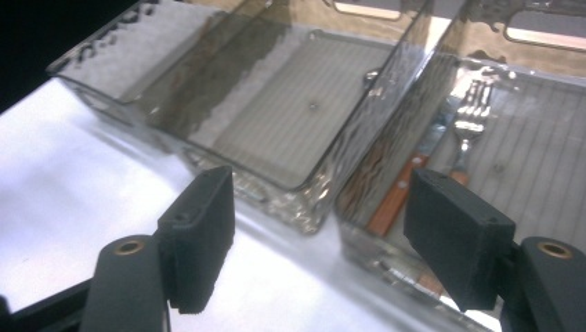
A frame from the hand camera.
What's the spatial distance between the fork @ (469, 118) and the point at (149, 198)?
31.7 centimetres

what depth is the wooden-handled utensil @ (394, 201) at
24.7 centimetres

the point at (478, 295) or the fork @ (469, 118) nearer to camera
the point at (478, 295)

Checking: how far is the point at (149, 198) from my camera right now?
29.8 centimetres

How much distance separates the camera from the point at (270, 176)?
28.5 centimetres

